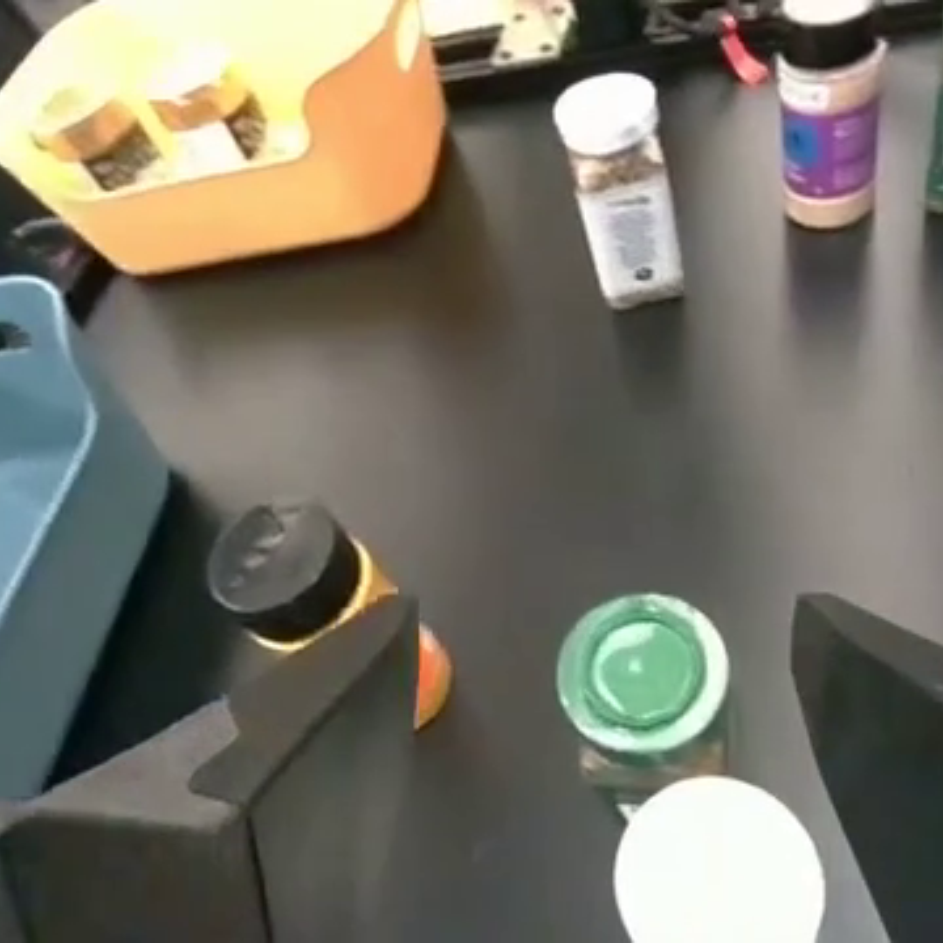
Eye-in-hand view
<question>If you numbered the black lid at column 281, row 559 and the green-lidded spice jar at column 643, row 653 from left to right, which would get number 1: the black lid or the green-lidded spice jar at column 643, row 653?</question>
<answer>the black lid</answer>
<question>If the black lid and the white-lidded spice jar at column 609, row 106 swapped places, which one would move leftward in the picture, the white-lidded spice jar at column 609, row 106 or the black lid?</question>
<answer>the white-lidded spice jar</answer>
